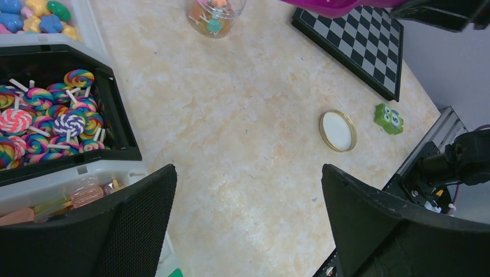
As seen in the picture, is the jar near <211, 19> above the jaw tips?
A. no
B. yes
B.
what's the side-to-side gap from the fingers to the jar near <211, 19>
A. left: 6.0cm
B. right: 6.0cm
A.
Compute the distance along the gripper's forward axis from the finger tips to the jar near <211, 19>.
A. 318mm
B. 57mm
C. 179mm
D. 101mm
A.
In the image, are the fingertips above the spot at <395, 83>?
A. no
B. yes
A.
